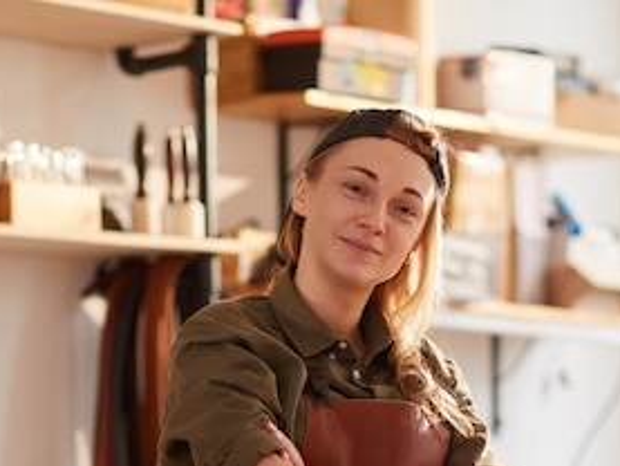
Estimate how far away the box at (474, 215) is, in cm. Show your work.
Edges: (478, 149), (478, 299)
Real size ≈ 34.3 cm
Size in the image = 299 - 149 = 150 px
Focal length ≈ 2280 px
Depth = focal length * real size / size in the image = 2280 * 34.3 / 150 = 521.4 cm
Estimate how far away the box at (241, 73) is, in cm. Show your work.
Edges: (239, 36), (239, 100)
Real size ≈ 13.7 cm
Size in the image = 100 - 36 = 64 px
Depth = focal length * real size / size in the image = 2280 * 13.7 / 64 = 488.1 cm
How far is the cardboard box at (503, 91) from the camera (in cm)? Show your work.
Edges: (437, 73), (556, 91)
Real size ≈ 28.0 cm
Size in the image = sqrt((556 - 437)^2 + (91 - 73)^2) = 120 px
Depth = focal length * real size / size in the image = 2280 * 28.0 / 120 = 532.0 cm
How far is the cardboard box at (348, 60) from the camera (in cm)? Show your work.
Edges: (259, 54), (416, 68)
Real size ≈ 33.6 cm
Size in the image = sqrt((416 - 259)^2 + (68 - 54)^2) = 158 px
Depth = focal length * real size / size in the image = 2280 * 33.6 / 158 = 484.9 cm
